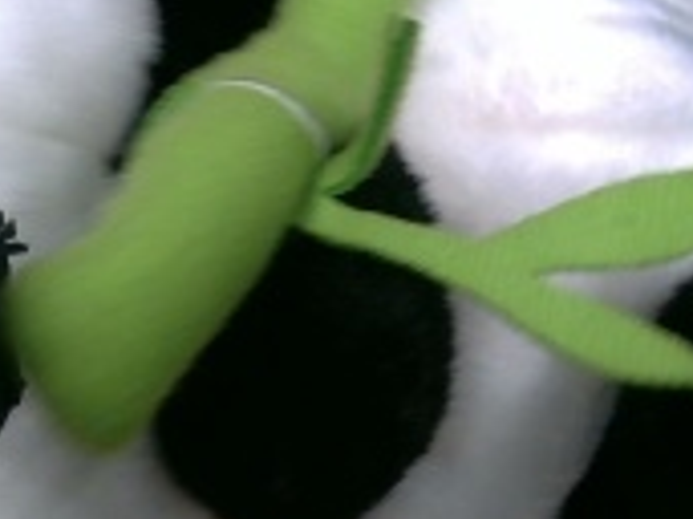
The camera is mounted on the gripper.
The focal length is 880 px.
distance from camera to the plush panda at 249,233 (centimetres): 9.4
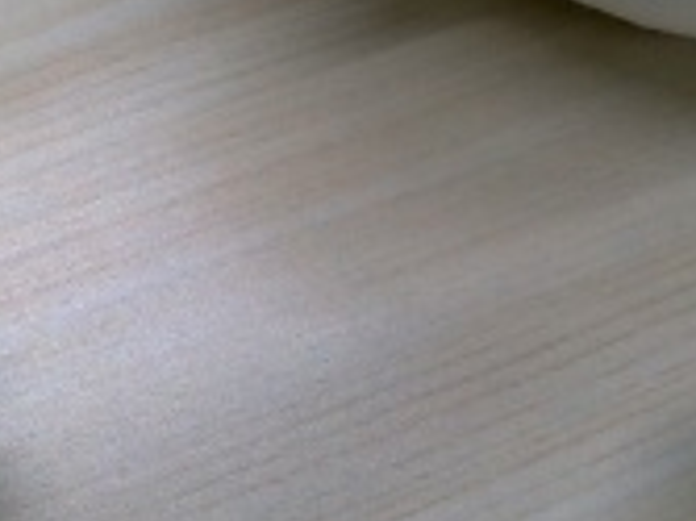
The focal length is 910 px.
distance from camera to pixel 527,473 (centimetres): 9.9
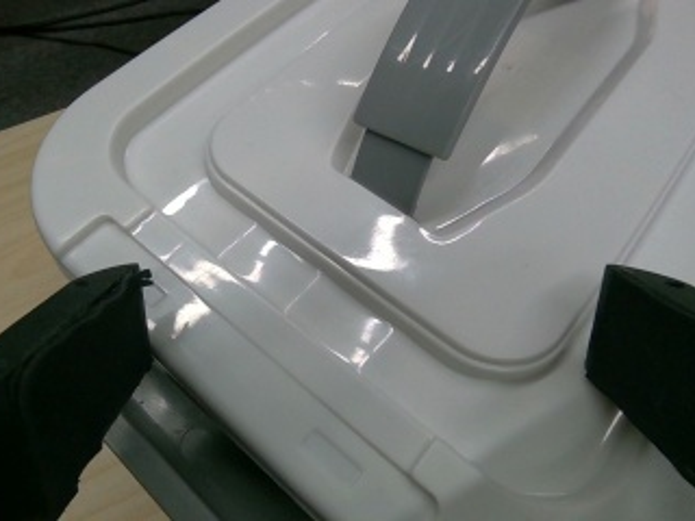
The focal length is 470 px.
distance from camera to pixel 9,55 (centimetres): 124.4
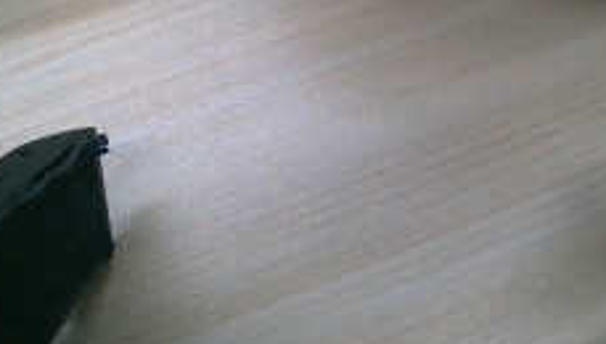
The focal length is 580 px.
distance from camera to pixel 27,234 (centimetres): 6.8
